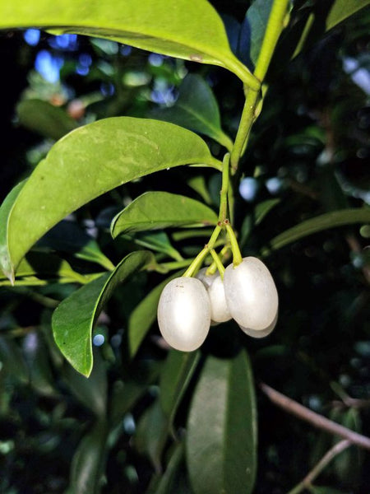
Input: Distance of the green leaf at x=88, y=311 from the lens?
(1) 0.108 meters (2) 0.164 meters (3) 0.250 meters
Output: (2) 0.164 meters
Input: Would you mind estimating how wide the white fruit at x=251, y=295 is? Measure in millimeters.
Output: 11 millimeters
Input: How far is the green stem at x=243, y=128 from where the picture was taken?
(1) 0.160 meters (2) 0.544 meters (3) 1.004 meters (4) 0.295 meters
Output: (1) 0.160 meters
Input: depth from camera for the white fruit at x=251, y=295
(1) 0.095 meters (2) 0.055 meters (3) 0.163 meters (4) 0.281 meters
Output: (3) 0.163 meters
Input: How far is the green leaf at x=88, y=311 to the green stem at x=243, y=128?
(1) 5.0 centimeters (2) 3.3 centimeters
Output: (1) 5.0 centimeters
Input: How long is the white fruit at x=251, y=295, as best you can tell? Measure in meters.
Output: 0.015 meters
